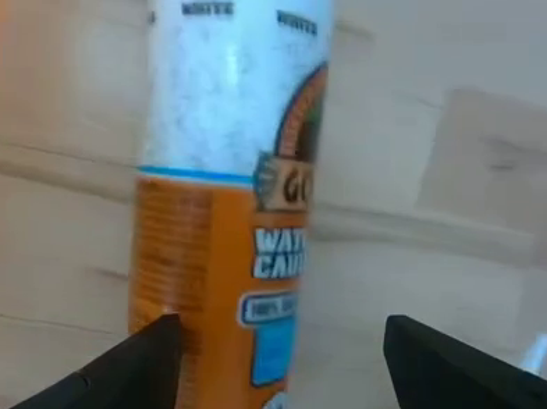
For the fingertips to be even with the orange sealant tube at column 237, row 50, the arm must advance 1.3 centimeters.
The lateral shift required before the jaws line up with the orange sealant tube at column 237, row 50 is 1.1 centimeters to the left.
